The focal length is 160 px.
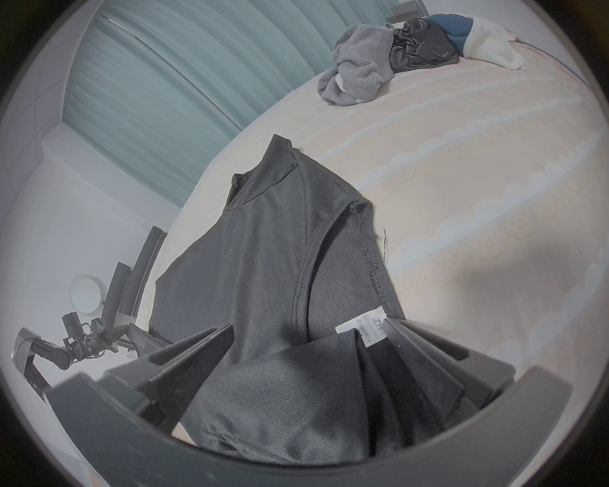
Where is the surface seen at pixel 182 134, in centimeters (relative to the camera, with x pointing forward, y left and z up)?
(124.3, 124.3, 110.8)

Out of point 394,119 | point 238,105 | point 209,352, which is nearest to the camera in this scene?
point 209,352

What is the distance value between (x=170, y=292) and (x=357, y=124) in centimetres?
47.9

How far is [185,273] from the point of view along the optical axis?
0.934ft

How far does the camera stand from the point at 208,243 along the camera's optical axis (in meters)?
0.27

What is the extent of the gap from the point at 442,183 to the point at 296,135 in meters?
0.28

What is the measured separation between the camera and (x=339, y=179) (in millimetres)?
146

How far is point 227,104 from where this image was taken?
3.471ft

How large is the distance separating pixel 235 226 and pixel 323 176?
147mm

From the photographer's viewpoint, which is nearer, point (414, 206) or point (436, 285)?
point (436, 285)

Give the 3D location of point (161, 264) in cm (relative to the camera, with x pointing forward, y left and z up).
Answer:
(55.4, 59.7, -8.9)

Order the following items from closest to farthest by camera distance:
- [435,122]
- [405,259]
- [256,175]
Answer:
[405,259] → [435,122] → [256,175]

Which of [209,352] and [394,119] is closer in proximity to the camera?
[209,352]

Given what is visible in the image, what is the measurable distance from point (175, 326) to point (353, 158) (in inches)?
14.54

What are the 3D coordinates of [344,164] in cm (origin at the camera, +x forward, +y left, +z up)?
(16.4, -4.4, 8.4)

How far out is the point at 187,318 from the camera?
20.5 cm

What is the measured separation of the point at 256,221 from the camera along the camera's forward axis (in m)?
0.20

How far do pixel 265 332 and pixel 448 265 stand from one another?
0.442ft

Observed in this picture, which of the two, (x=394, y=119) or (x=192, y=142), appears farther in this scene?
(x=192, y=142)

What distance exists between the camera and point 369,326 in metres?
0.08

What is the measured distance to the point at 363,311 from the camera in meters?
0.09

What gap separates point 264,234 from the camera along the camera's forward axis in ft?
0.58
